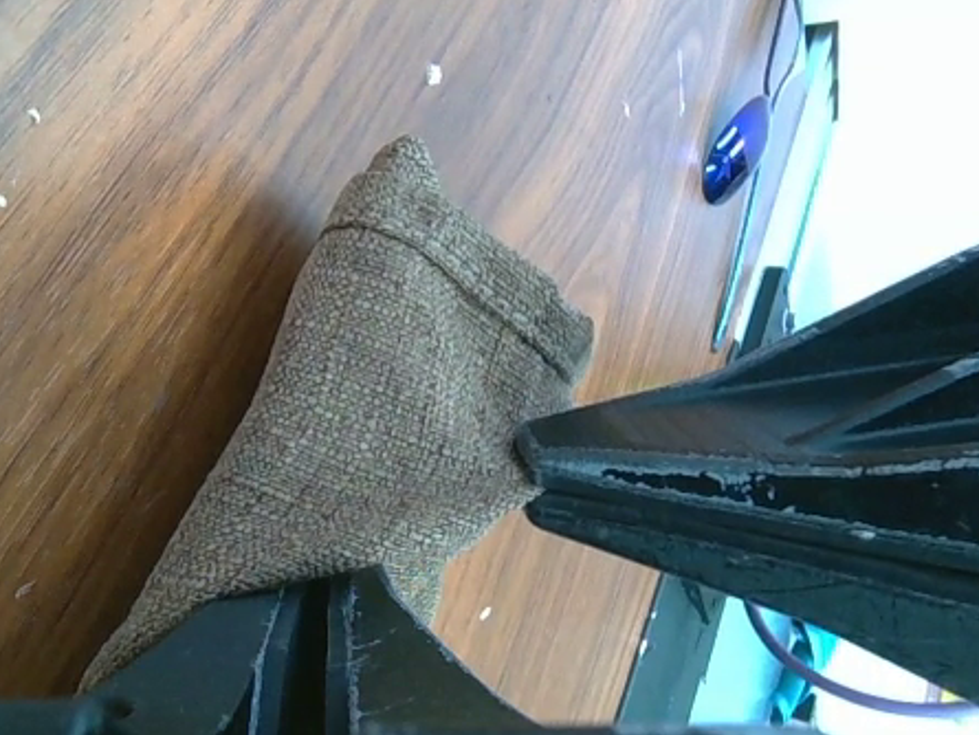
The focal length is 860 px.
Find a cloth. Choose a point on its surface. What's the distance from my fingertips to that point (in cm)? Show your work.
Where the fingertips would meet: pixel (322, 536), depth ≈ 14.8 cm
Cloth: pixel (423, 342), depth ≈ 11.9 cm
Forward = object depth − fingertip depth = 11.9 − 14.8 = -2.9 cm
Right of the fingertips ≈ 1.5 cm
Down from the fingertips ≈ -3.2 cm
Distance = √(forward² + right² + down²) = √((-2.9)² + 1.5² + (-3.2)²) = 4.6 cm
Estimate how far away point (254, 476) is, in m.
0.11
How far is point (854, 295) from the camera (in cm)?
72.9
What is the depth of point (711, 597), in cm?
44.4
